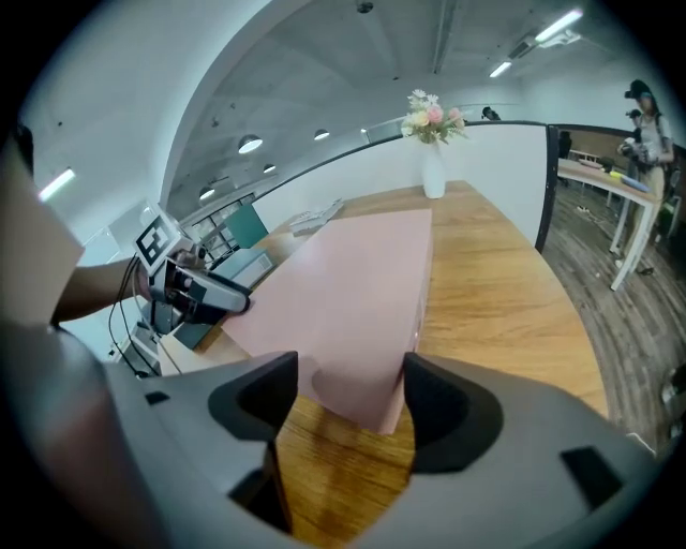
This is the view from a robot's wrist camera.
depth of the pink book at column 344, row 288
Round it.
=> It's 5 in away.
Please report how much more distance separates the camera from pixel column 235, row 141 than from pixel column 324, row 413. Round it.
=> Around 129 in, I think.
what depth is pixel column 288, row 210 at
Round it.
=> Estimated at 40 in.
